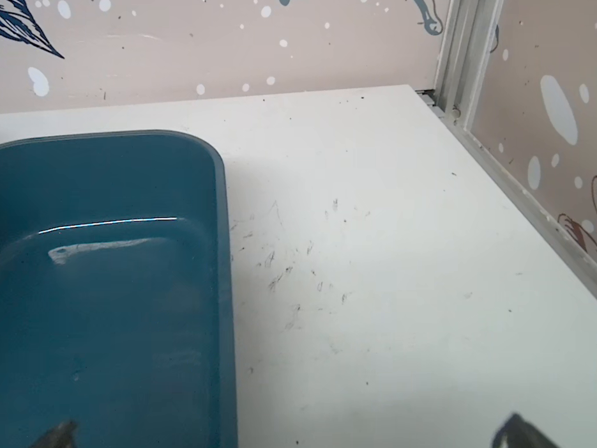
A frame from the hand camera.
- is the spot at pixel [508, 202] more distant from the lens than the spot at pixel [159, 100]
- no
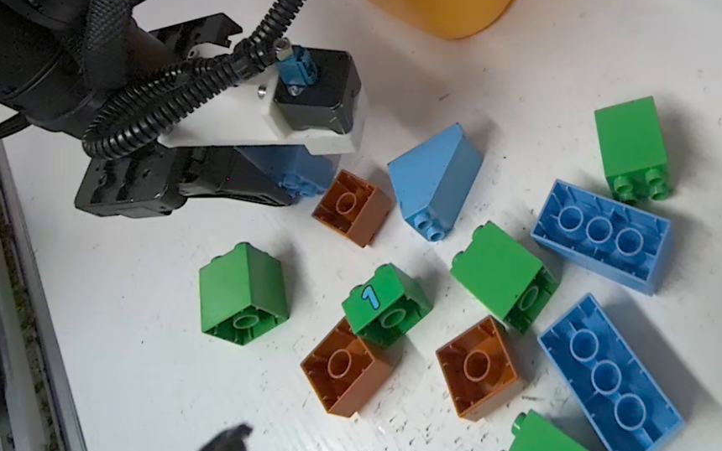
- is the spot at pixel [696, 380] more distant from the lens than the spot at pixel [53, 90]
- no
